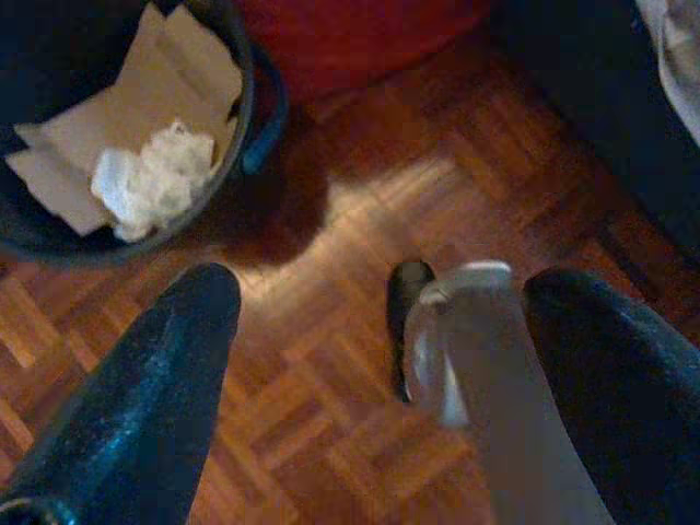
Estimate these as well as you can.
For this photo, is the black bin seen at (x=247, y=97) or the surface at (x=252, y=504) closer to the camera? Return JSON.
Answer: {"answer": "black bin seen at (x=247, y=97)"}
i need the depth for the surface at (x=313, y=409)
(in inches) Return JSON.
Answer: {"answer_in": 24.4}
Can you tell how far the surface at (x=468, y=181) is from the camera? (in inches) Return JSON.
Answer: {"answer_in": 24.2}
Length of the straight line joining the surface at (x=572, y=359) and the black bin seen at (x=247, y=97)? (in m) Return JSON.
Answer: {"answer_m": 0.329}
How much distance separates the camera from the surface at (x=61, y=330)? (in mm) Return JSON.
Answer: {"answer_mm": 645}
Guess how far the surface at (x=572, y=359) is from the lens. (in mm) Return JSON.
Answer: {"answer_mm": 83}
